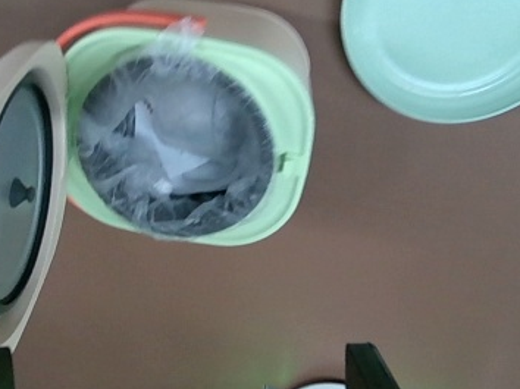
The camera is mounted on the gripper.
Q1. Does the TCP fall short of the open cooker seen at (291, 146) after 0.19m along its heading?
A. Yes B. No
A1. A

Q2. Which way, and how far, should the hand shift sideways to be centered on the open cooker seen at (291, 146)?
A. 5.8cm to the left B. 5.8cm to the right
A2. B

